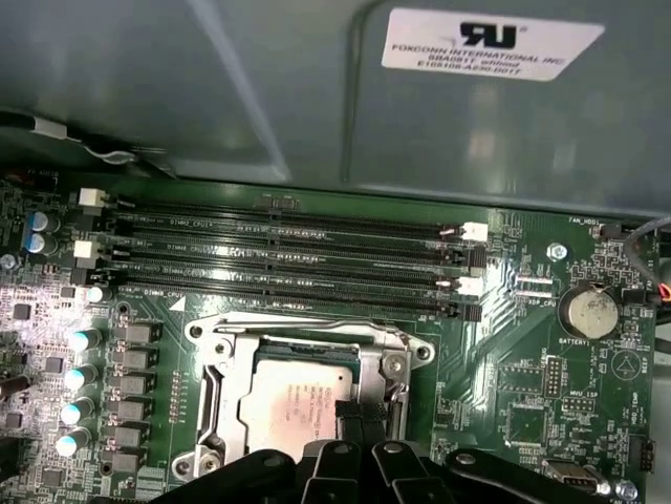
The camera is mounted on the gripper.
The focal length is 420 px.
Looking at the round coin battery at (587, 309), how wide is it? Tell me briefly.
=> Approximately 0.9 inches.
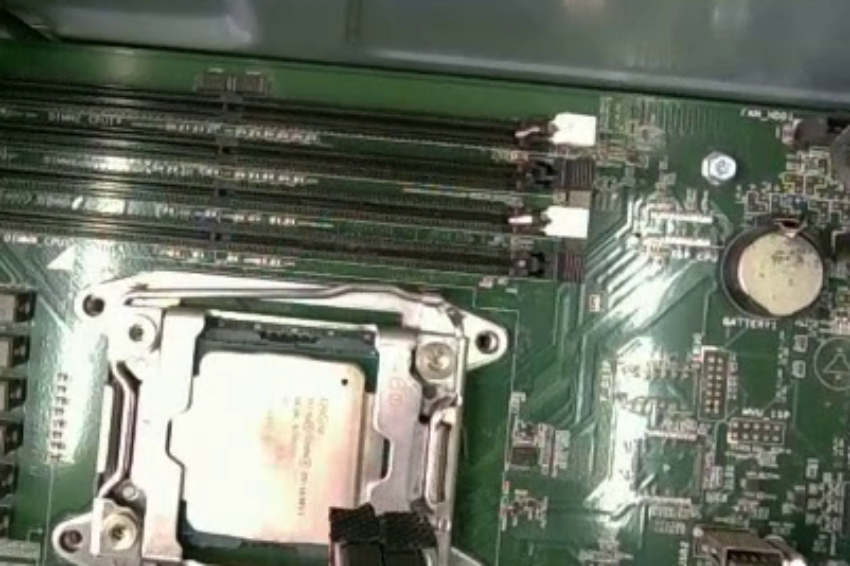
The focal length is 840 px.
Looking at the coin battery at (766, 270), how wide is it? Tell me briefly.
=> Approximately 0.9 inches.
